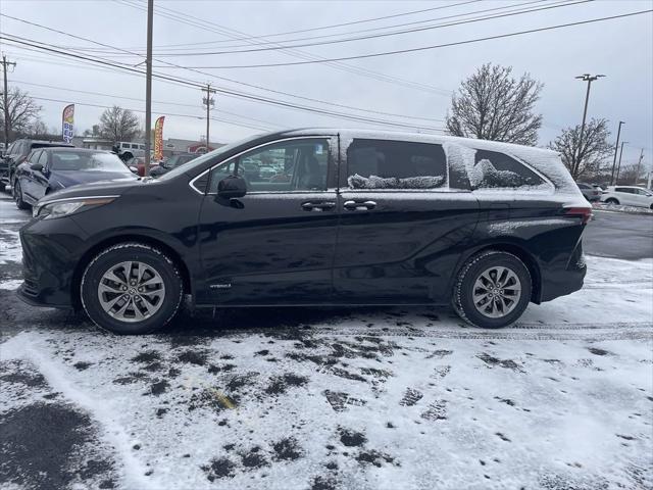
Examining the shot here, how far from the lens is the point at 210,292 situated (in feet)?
12.4

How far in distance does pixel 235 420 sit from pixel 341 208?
1.93 meters

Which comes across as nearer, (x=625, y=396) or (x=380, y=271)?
(x=625, y=396)

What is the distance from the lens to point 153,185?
3750 millimetres

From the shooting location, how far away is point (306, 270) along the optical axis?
3914 mm

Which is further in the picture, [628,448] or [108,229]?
[108,229]

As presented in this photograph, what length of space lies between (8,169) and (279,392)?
696 inches

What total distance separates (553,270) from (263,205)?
273cm

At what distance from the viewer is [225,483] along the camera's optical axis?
2.11m

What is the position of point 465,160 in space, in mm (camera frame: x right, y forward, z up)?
(1265, 4277, 764)

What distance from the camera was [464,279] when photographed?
4266mm

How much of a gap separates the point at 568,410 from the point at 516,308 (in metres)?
1.51

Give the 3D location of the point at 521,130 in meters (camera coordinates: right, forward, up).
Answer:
(15.09, 36.38, 8.86)

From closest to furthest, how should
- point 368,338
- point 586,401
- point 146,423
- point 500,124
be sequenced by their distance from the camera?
1. point 146,423
2. point 586,401
3. point 368,338
4. point 500,124

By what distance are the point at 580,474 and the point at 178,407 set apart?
7.05 feet

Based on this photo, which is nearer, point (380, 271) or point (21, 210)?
point (380, 271)

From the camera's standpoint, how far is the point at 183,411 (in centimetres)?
266

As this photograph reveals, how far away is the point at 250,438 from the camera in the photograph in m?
2.45

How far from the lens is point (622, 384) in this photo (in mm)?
3402

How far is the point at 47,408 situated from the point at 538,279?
4.00m

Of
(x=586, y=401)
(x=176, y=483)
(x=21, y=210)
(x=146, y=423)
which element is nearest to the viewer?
(x=176, y=483)

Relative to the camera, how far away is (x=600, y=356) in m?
3.88

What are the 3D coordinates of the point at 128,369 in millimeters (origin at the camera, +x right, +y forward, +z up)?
(-1327, 3150, -829)
